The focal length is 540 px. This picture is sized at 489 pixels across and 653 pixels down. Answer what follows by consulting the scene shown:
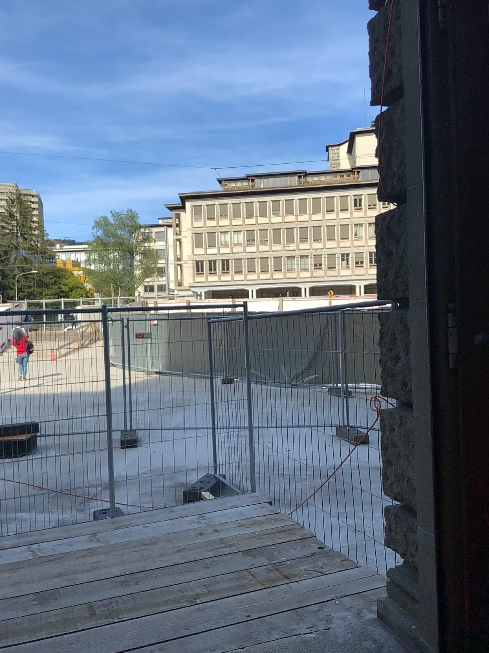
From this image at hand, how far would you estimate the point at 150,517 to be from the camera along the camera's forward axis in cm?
454

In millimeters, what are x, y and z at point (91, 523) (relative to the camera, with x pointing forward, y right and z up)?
(4438, -1238, -1659)

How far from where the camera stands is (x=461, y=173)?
74.7 inches

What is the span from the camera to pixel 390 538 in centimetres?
286

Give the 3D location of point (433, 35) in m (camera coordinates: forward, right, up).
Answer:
(1.96, 0.68, 1.02)

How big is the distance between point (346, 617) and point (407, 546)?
590mm

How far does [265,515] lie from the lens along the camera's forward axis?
14.4 ft

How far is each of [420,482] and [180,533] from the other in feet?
7.31

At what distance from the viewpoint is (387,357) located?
9.27 feet

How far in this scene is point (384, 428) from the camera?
9.39 feet

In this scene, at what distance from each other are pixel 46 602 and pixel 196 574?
88 cm

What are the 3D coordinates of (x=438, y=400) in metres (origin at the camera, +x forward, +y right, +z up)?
(2.00, 0.72, -0.30)

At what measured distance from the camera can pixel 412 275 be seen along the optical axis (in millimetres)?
2447

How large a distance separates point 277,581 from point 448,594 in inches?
59.4

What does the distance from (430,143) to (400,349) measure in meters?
1.06

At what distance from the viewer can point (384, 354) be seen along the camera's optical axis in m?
2.85

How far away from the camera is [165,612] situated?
296 cm
